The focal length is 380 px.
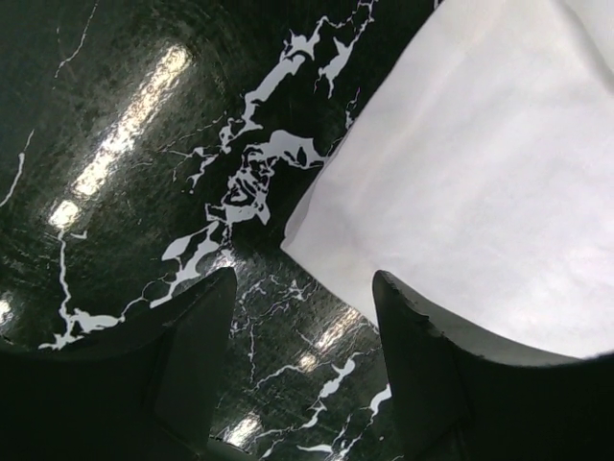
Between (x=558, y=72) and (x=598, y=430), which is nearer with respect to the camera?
(x=598, y=430)

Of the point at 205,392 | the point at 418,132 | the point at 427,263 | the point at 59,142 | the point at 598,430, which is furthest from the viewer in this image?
the point at 427,263

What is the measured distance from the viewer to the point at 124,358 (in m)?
0.07

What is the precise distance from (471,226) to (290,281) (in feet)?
0.31

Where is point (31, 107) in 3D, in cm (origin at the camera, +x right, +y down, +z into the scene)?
(-10.4, -4.8, 13.9)

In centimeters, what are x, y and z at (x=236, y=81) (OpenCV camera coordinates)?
(-2.9, -6.1, 14.8)

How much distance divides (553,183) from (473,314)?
0.08 m

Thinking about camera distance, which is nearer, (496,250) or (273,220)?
(273,220)

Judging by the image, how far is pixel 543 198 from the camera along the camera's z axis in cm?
18.9

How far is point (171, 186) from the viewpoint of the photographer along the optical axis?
158 millimetres

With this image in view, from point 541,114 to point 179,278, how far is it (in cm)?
18.5

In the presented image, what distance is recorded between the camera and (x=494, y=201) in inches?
7.28

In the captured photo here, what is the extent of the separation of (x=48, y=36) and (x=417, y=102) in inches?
5.69

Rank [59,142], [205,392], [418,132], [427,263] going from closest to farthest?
[205,392] < [59,142] < [418,132] < [427,263]

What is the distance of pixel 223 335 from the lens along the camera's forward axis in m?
0.13

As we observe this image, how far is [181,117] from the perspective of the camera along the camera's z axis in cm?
14.9

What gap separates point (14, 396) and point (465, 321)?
0.296ft

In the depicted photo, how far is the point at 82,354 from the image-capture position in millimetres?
64

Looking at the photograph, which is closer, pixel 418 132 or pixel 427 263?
pixel 418 132

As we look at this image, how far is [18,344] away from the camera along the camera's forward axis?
0.17 meters

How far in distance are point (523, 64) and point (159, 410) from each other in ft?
0.62

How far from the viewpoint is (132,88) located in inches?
5.62

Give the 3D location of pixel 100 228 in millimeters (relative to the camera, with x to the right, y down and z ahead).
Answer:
(-89, -3, 158)
